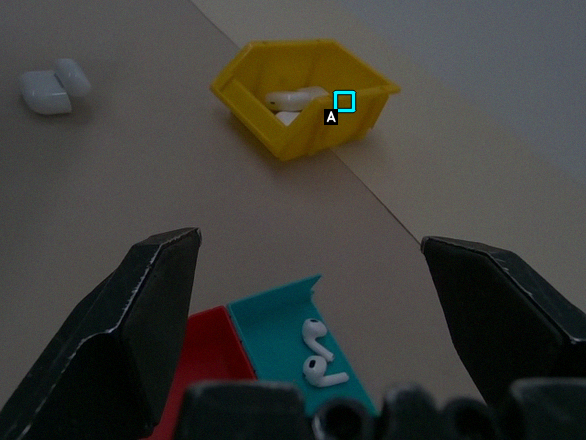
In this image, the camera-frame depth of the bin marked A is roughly 355mm.
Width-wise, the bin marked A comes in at 159mm.
